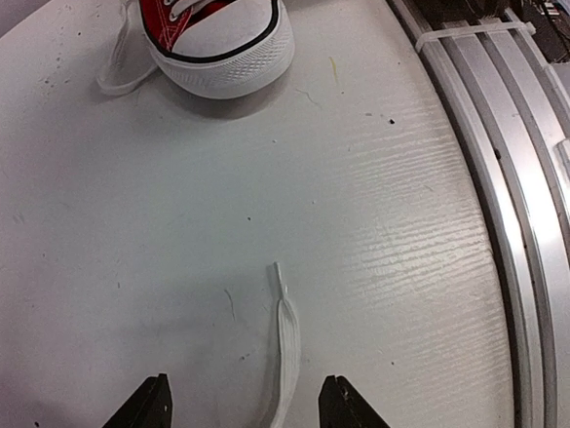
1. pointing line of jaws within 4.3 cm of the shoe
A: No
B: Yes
A
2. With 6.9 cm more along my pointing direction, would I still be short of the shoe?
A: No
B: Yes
B
